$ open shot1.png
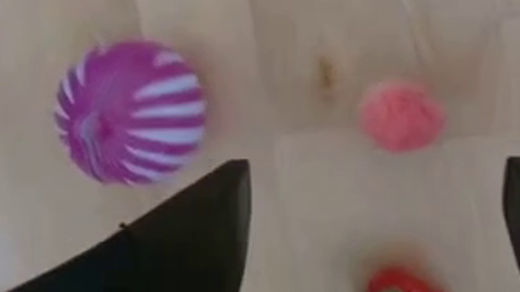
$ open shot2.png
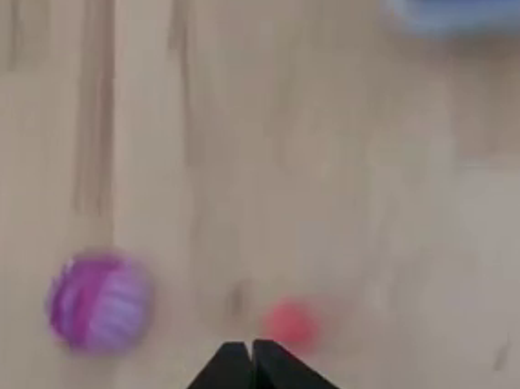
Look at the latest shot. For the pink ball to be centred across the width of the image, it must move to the right.
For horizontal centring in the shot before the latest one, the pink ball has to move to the left.
